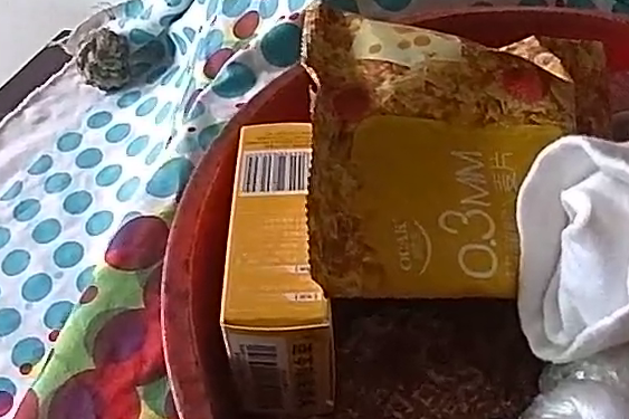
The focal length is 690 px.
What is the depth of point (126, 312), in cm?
24.3
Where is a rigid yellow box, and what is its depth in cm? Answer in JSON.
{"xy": [274, 267], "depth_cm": 19.3}
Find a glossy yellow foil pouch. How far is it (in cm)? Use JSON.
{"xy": [426, 188], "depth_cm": 21.2}
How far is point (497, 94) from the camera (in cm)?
23.0
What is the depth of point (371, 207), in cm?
20.6
